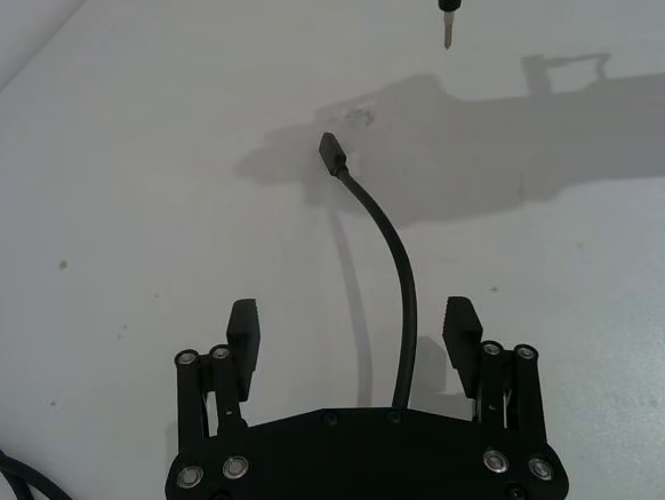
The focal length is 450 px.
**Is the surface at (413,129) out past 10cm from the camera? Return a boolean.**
true

